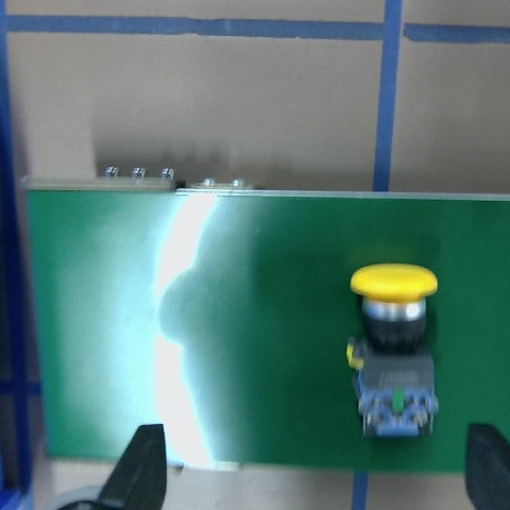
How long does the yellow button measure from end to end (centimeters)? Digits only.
4.2

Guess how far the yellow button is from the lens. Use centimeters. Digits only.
23.9

